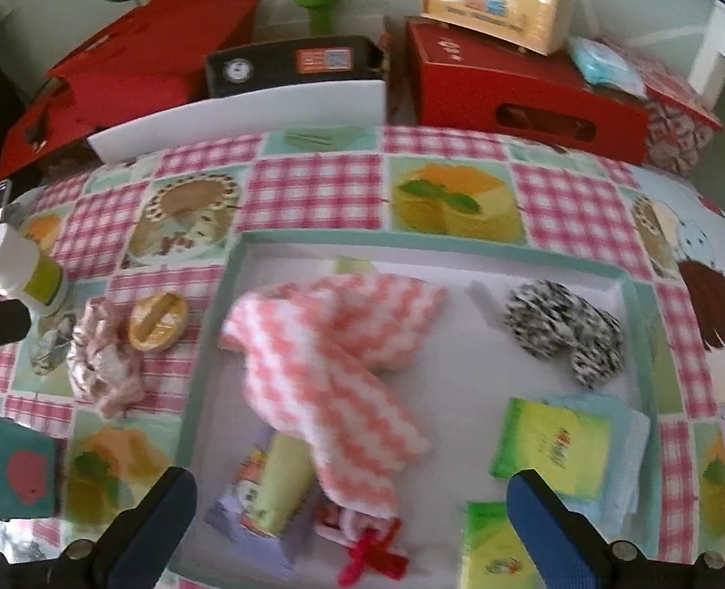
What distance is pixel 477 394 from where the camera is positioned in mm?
216

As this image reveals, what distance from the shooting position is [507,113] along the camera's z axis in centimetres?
40.3

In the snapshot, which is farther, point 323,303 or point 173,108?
point 173,108

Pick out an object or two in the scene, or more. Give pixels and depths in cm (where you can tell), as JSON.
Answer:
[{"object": "pale pink crumpled scrunchie", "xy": [102, 358], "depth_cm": 22.2}, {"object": "white bottle", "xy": [20, 269]}, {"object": "teal-rimmed tray", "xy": [214, 322], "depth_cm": 22.8}, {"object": "blue mask", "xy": [623, 454], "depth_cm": 16.8}, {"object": "leopard-print scrunchie", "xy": [563, 327], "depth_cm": 20.2}, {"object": "teal soft pouch", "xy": [1, 467]}]

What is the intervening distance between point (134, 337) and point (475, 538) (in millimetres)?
260

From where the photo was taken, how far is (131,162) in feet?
1.231

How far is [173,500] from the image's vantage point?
7.8cm

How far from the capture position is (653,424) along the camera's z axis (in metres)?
0.174

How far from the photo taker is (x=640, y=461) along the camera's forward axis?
17.2cm

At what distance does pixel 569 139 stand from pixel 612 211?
16.8 centimetres

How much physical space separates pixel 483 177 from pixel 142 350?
1.060ft

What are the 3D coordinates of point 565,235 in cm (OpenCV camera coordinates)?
(17.3, -5.7, 28.5)

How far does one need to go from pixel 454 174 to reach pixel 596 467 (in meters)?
0.261

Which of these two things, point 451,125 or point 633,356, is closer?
point 633,356

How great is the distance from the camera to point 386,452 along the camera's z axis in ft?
0.552

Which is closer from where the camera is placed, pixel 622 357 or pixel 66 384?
pixel 622 357

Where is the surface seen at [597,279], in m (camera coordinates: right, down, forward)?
(0.178, -0.019, 0.245)

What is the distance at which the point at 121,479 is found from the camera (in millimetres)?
197
